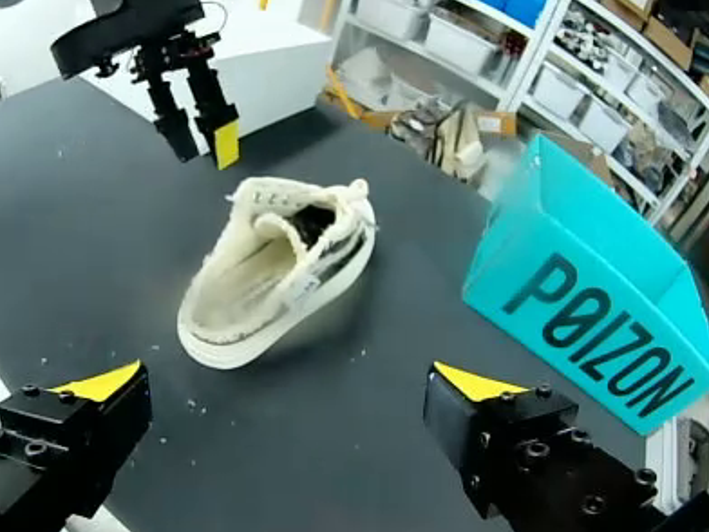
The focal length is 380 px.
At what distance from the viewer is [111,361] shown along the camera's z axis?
262mm

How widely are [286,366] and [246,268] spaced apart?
0.306ft

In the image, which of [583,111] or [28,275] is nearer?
[28,275]

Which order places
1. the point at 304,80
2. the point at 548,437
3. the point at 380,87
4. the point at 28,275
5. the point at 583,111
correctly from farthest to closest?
the point at 380,87
the point at 583,111
the point at 304,80
the point at 28,275
the point at 548,437

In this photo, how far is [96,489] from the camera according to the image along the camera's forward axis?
63mm

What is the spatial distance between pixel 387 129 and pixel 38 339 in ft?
6.746

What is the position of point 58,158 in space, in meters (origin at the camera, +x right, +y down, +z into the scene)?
(-0.380, -0.137, 0.371)

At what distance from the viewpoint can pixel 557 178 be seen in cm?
57.6

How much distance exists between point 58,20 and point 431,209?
4.861 feet

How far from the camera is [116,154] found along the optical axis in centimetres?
41.4

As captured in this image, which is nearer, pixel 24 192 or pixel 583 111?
pixel 24 192

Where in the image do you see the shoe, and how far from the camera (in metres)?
(270, 270), 0.329 metres

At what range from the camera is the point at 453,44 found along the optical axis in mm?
1843

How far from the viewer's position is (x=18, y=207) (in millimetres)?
304

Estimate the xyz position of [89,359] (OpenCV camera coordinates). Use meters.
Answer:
(-0.214, 0.083, 0.253)

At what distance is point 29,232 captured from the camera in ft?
0.965

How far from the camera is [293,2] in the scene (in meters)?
1.840

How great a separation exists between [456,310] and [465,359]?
0.066 metres
